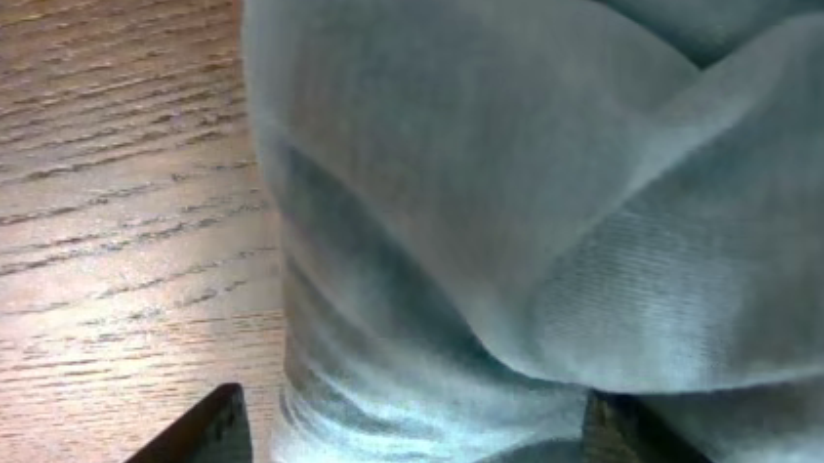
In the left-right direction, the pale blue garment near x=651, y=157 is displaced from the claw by 1.2 in right.
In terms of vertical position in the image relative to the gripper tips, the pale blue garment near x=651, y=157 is further up.
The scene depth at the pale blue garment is 3.1 in.
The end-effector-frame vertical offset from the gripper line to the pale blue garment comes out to 1.6 in up.
